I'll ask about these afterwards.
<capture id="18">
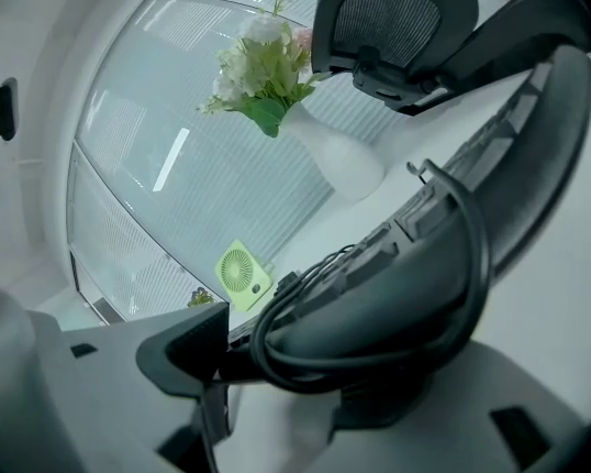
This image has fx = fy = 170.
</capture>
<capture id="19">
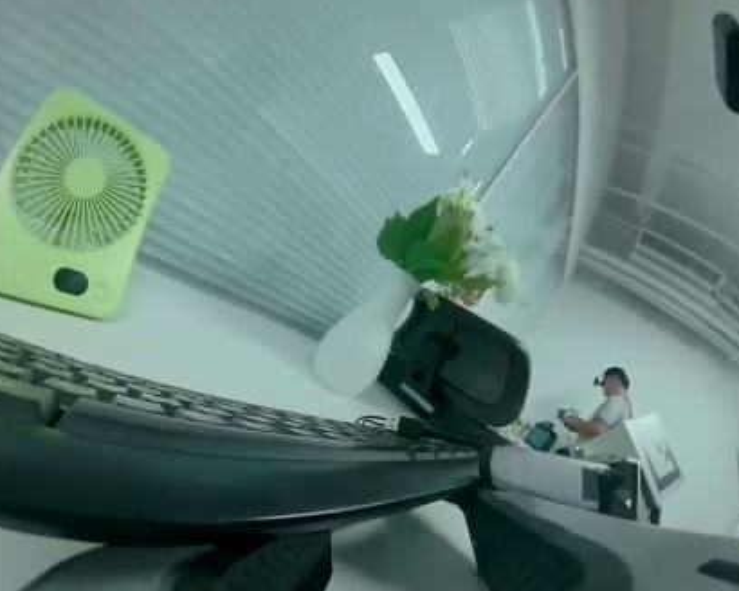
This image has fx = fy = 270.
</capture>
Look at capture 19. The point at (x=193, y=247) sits 41.6 centimetres from the camera.
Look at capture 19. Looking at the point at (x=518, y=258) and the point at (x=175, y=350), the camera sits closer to the point at (x=175, y=350).
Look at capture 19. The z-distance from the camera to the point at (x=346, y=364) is 36.3 centimetres.
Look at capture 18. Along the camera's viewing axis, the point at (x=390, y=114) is 42.3 centimetres out.
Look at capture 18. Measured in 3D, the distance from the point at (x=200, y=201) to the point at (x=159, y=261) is 41.0 centimetres.
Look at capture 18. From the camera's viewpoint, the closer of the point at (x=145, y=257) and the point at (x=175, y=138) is the point at (x=175, y=138).
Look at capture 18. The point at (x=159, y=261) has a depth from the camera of 65.8 centimetres.
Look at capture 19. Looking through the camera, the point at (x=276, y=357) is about 35.6 centimetres away.
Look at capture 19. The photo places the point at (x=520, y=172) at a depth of 97.1 centimetres.
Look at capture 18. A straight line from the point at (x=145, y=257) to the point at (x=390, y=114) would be 122.5 centimetres long.
